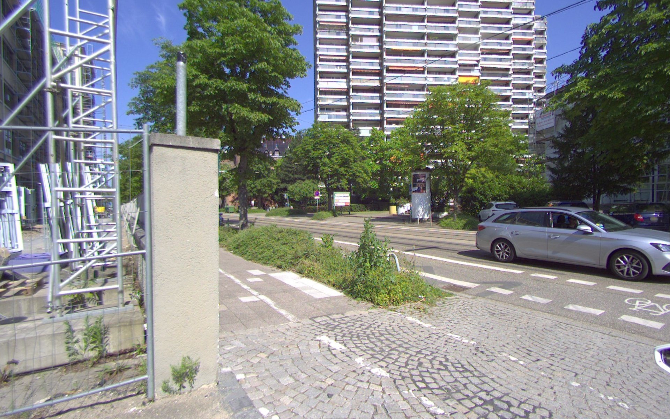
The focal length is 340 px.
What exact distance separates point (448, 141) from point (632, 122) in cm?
970

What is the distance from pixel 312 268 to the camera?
24.9ft

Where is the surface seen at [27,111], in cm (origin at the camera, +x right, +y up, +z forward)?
(-3614, 1120, 4006)

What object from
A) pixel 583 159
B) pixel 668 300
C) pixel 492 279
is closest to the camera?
pixel 668 300

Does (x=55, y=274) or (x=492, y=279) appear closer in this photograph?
(x=55, y=274)

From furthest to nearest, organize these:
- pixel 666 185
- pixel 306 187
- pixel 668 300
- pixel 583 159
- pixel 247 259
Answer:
pixel 306 187
pixel 666 185
pixel 583 159
pixel 247 259
pixel 668 300

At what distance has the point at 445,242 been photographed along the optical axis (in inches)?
510

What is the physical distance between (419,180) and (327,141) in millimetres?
14497

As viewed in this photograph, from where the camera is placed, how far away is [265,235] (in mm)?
10396

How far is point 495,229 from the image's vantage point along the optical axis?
934cm

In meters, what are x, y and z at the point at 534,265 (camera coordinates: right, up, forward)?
(4.81, -1.25, 8.39)

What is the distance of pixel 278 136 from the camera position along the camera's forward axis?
1397cm

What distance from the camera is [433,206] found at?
33.5m

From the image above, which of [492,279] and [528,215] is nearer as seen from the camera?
[492,279]

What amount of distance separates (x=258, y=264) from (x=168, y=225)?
6224 millimetres

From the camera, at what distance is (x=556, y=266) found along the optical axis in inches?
324

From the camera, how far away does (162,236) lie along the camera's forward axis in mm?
2568

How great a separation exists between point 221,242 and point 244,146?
3898 millimetres

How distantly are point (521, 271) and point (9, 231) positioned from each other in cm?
1220

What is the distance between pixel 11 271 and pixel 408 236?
12.8 meters

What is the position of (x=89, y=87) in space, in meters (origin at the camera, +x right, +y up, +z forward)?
(-2.54, 1.22, 3.51)

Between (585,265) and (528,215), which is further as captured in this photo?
(528,215)

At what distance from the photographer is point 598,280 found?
684 centimetres
